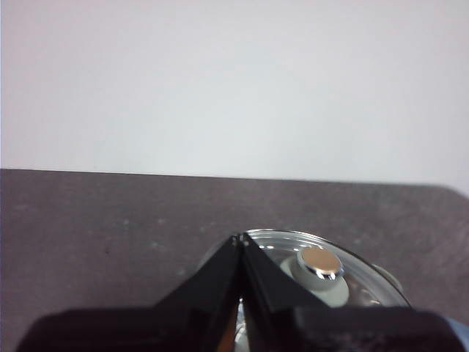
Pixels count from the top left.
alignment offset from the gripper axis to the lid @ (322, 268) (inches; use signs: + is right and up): (+3.0, -4.6)
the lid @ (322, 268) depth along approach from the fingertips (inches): 5.7
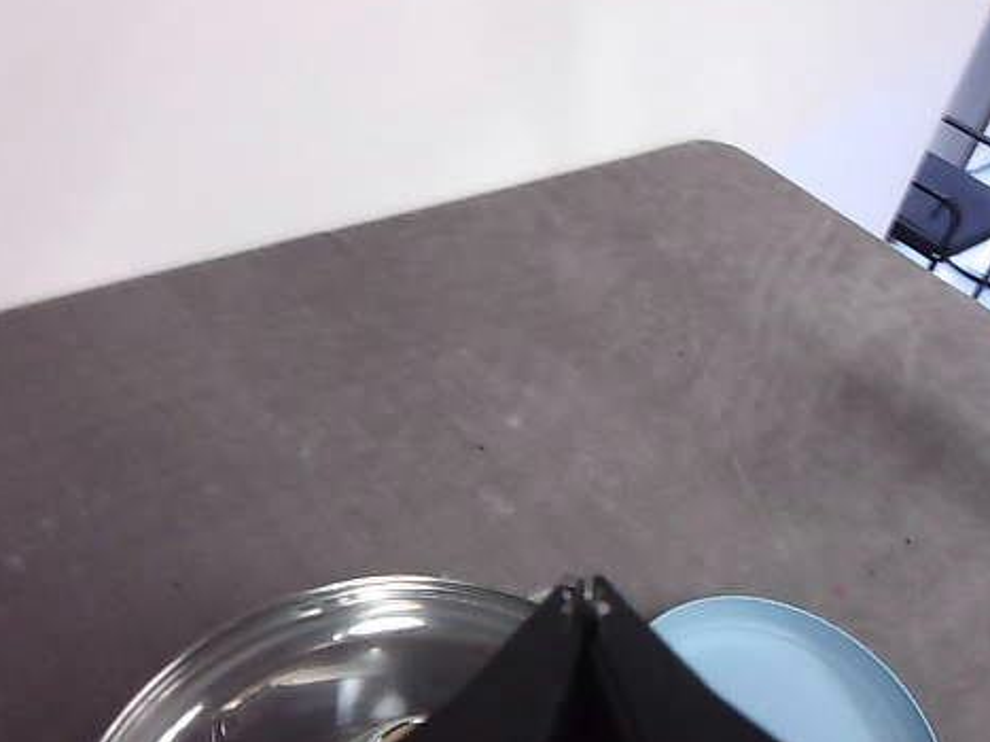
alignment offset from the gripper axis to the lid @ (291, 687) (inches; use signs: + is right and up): (-4.9, -7.0)
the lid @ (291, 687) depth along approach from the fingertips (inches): 8.9
